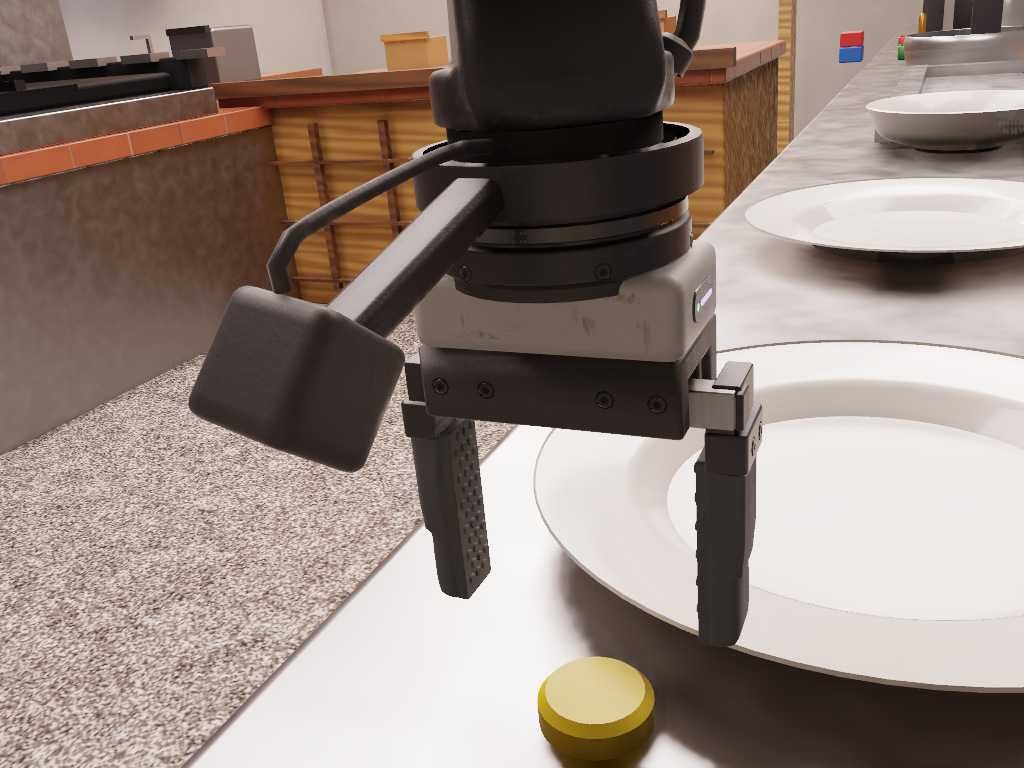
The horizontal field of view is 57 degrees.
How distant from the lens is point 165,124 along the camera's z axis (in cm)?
336.1

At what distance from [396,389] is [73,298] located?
1095 mm

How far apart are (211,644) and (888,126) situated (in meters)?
1.54

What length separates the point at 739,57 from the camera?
326.2 cm

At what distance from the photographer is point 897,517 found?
374 mm

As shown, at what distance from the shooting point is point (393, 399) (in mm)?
3024

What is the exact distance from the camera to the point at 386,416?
114.09 inches

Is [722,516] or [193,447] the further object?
[193,447]

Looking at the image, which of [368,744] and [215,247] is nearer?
[368,744]

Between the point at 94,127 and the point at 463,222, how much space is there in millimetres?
3312

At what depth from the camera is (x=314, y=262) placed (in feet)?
13.37

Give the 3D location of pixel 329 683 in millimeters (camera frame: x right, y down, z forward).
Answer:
(-62, 101, 317)

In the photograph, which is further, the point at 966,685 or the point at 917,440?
the point at 917,440

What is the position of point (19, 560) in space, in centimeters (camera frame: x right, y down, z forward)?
(-119.2, 42.7, 226.6)

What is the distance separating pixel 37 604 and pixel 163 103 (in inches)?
77.79

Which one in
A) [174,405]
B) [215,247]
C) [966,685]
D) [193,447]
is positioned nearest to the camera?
[966,685]

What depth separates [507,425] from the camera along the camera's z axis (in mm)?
2755

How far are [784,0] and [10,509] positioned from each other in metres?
4.64

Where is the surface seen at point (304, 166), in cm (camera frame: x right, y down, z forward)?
(-86.7, -90.9, 390.9)

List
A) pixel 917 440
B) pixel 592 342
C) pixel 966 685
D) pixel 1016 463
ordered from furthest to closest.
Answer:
1. pixel 917 440
2. pixel 1016 463
3. pixel 966 685
4. pixel 592 342

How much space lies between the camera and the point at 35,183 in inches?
114.35

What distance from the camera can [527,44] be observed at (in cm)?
19.4

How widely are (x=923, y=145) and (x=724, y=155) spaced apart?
2161mm
